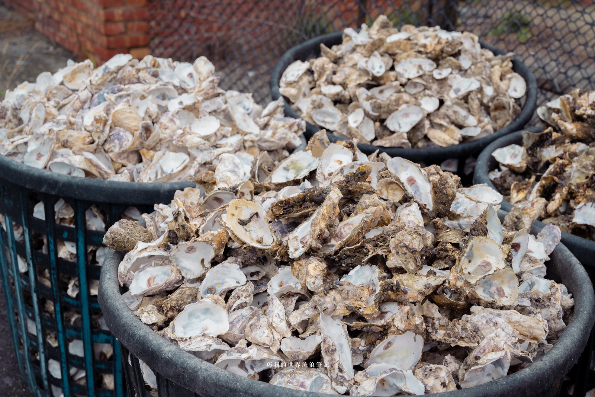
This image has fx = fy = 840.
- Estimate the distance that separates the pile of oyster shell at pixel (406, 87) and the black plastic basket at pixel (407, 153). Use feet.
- approx. 0.6 ft
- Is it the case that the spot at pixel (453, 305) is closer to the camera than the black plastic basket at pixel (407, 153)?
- yes
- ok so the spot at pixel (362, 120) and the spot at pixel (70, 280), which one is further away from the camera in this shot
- the spot at pixel (362, 120)
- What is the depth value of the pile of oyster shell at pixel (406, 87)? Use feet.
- approx. 6.1 ft
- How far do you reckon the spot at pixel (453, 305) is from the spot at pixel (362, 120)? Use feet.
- approx. 2.1 ft
